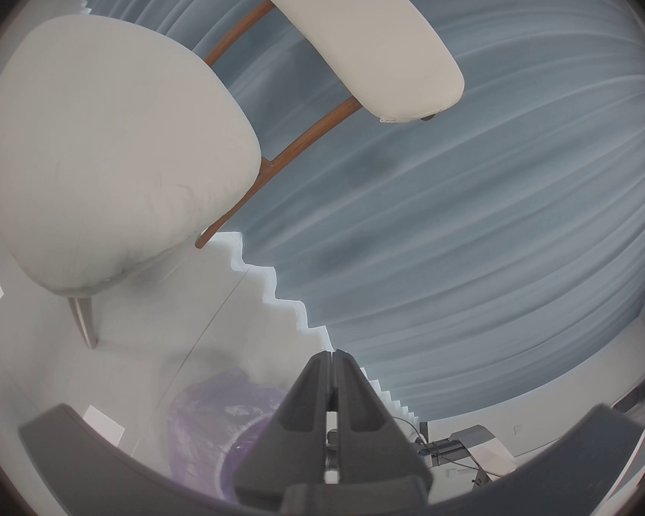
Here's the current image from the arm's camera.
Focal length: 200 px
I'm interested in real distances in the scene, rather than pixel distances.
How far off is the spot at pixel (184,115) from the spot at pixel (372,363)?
1133 millimetres
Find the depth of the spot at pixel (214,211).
181 millimetres
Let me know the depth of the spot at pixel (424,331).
727 millimetres
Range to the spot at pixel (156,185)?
120 millimetres
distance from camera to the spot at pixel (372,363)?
935 millimetres
